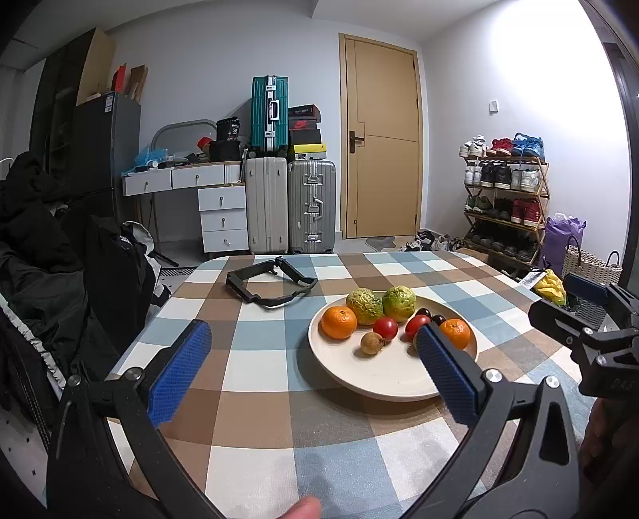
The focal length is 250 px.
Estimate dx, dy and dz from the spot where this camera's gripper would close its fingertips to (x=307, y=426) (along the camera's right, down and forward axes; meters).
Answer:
(-0.004, 0.111, 0.034)

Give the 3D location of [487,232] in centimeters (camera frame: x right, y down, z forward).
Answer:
(130.5, -12.8, 150.0)

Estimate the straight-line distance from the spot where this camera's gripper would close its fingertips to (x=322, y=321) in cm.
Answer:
15.6

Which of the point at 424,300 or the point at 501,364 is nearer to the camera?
the point at 501,364

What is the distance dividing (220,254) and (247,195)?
507 millimetres

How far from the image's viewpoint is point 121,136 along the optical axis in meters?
1.369

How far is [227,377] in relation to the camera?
0.701 ft

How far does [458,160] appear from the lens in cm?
191.4

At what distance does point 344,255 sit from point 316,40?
240.1cm

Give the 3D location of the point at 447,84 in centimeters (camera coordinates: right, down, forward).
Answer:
(136.0, -166.7, 177.9)

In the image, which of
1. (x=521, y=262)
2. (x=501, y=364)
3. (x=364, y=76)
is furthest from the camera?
(x=364, y=76)

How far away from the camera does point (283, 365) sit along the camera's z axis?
0.238m

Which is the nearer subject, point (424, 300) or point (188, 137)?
point (424, 300)

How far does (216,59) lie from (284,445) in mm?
2615

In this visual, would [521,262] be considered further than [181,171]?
No

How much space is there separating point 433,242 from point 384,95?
155.8 cm

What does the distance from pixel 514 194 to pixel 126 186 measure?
9.053ft

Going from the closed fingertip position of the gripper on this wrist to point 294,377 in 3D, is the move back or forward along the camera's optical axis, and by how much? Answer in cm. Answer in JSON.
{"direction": "forward", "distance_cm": 9.1}

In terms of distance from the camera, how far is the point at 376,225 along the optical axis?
2482mm

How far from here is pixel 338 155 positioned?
2.185m

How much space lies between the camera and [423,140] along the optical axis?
2.293m

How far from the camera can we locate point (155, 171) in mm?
1439

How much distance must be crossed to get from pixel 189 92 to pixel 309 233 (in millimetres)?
1739

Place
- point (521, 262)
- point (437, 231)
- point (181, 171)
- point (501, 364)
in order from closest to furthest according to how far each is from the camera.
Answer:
point (501, 364) → point (521, 262) → point (181, 171) → point (437, 231)

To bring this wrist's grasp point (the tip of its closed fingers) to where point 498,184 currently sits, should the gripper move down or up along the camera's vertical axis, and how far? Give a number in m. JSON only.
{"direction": "up", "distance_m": 0.459}

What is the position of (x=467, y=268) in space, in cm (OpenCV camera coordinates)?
(36.2, 4.3, 49.1)

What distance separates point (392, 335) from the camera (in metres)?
0.258
